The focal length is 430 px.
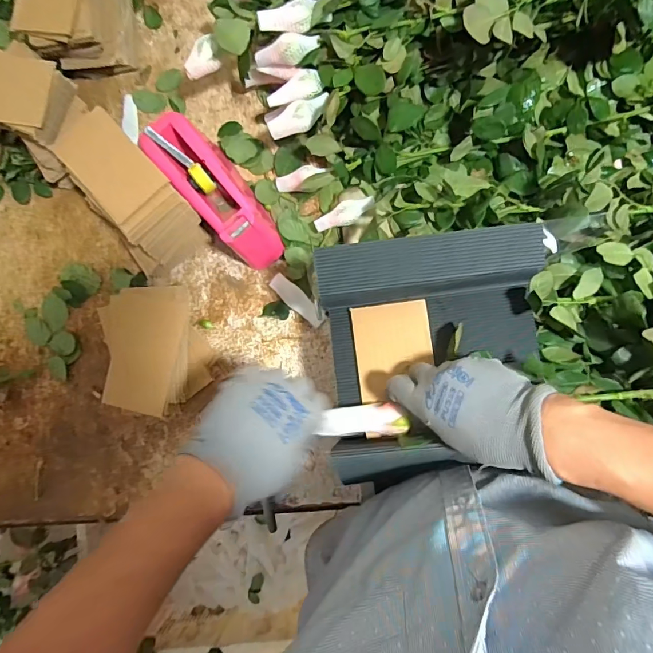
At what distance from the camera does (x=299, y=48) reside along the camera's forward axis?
1.635ft

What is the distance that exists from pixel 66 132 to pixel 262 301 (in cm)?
31.1

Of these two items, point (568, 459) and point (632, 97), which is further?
point (632, 97)

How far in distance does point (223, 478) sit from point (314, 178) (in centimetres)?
40.2

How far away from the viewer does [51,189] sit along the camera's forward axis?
2.132ft

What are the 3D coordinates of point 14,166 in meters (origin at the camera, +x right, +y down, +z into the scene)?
(-0.450, -0.231, 0.634)

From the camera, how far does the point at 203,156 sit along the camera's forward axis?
53.5 cm

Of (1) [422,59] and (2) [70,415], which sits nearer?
(1) [422,59]

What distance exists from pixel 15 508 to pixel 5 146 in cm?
52.5

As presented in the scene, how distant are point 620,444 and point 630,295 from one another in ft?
0.53

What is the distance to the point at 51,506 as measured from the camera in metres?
0.63

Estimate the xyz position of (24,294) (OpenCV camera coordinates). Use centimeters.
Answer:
(-44.3, -4.8, 64.9)

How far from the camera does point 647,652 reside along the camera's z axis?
17.8cm

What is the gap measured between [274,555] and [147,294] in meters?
0.86

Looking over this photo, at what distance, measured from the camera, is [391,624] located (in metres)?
0.24

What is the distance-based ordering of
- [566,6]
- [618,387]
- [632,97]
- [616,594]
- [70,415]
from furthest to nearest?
[70,415], [632,97], [566,6], [618,387], [616,594]

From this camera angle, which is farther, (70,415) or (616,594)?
(70,415)

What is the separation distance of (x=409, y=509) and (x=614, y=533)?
14.4 cm

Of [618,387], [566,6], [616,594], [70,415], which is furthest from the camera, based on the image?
[70,415]

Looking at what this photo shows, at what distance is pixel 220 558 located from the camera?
3.838ft

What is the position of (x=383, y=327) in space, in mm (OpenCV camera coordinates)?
(61, 1, 451)

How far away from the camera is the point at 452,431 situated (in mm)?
339

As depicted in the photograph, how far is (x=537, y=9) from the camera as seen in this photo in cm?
46.9
